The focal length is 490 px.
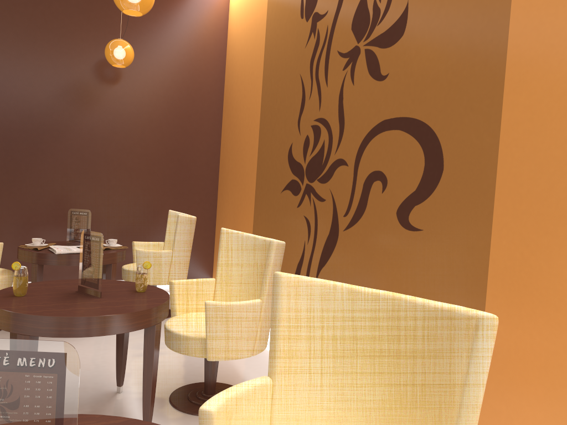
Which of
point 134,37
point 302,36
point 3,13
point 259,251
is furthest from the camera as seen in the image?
point 134,37

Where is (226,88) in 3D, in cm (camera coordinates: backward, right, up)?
(-612, -71, 155)

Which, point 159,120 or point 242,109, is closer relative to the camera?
point 242,109

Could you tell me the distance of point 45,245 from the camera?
4.18 m

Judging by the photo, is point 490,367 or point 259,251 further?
point 259,251

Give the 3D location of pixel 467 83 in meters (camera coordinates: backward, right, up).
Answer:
(-2.17, 0.81, 0.57)

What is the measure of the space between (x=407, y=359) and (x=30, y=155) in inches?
201

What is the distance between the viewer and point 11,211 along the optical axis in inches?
210

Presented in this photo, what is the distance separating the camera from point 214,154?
6.24 metres

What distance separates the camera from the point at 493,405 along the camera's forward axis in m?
1.95

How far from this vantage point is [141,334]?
13.7ft

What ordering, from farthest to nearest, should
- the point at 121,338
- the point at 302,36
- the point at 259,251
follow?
the point at 302,36 → the point at 259,251 → the point at 121,338

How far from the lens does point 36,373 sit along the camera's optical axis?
0.82m

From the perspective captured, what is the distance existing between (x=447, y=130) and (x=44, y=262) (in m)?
3.19

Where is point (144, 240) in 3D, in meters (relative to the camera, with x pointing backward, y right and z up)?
(-5.98, -1.70, -0.35)

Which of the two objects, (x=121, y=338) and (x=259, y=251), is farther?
(x=259, y=251)

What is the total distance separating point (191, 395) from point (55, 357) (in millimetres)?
2331

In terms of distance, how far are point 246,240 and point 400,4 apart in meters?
1.70

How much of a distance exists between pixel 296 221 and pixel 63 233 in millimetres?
3123

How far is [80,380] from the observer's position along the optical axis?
3.13 m

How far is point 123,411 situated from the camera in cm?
275

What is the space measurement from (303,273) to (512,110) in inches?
83.3

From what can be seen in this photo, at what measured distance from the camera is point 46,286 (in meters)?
2.71
